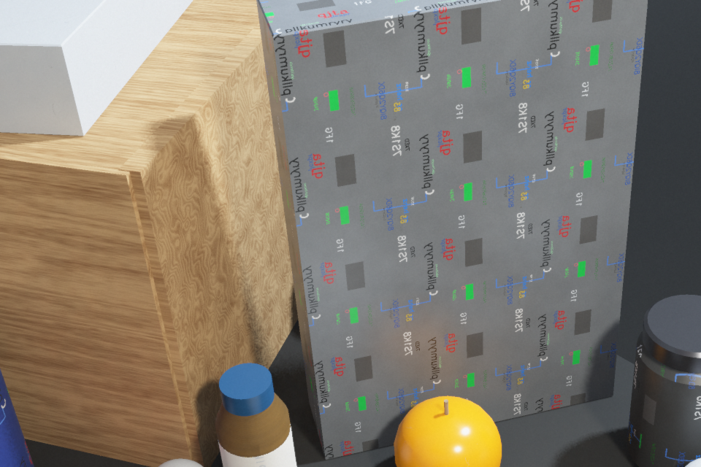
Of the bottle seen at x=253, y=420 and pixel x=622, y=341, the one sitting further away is pixel x=622, y=341.
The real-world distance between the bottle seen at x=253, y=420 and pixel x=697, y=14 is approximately 265.4 cm.
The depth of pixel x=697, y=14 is 296.0 cm.
